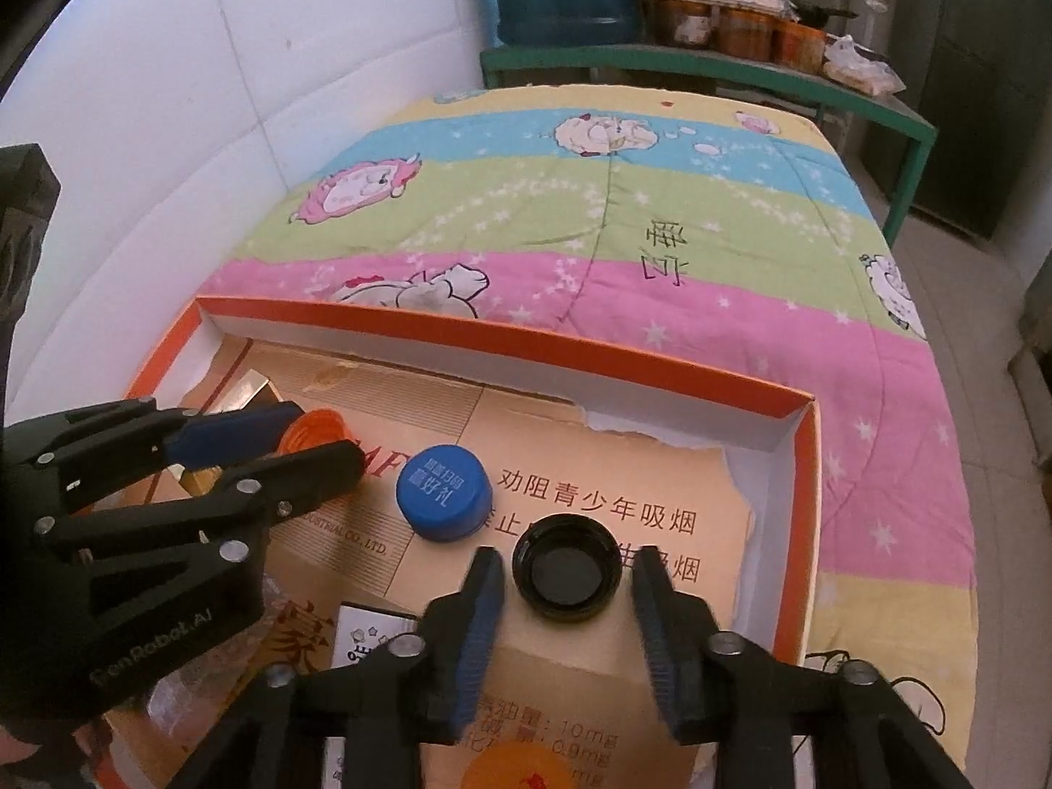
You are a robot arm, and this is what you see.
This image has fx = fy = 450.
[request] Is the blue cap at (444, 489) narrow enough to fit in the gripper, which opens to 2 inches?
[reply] Yes
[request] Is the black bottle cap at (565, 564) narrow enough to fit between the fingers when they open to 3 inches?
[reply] Yes
